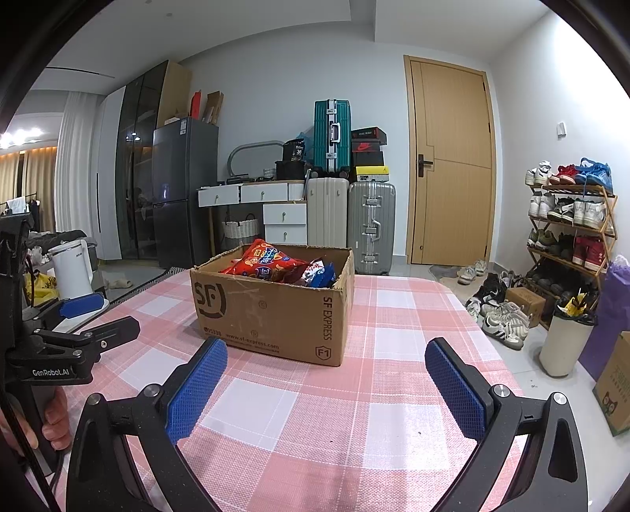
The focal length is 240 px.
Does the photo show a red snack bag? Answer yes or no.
Yes.

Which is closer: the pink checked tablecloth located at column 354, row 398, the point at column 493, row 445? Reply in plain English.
The point at column 493, row 445, by the look of it.

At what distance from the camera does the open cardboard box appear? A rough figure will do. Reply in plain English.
Somewhere near 28 cm.

